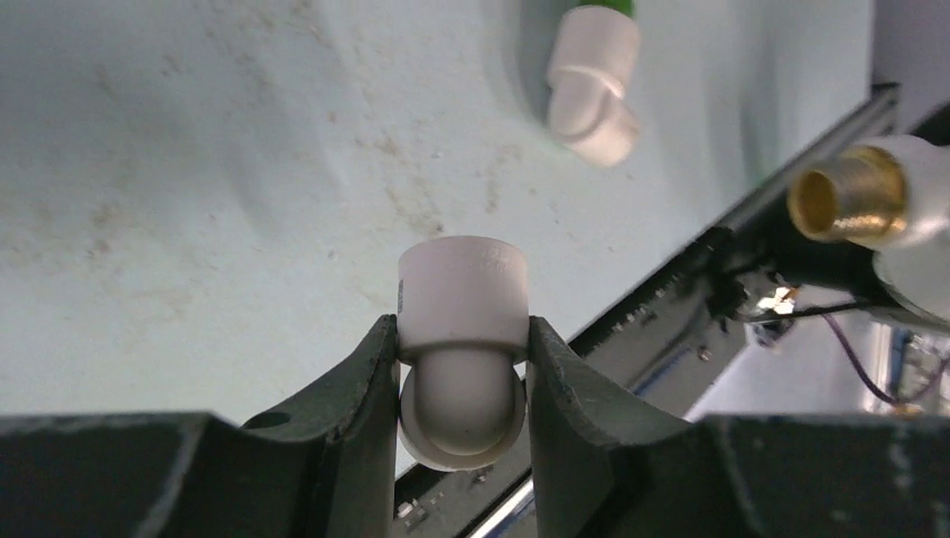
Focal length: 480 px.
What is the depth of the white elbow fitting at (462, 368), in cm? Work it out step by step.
Actual size ≈ 5.9 cm
Edges: (462, 237), (462, 469)
Apparent size = 469 - 237 = 232 px
Depth = focal length × actual size / apparent size = 480 × 5.9 / 232 = 12.2 cm
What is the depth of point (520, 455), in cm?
27.4
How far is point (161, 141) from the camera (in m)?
0.150
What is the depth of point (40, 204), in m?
0.135
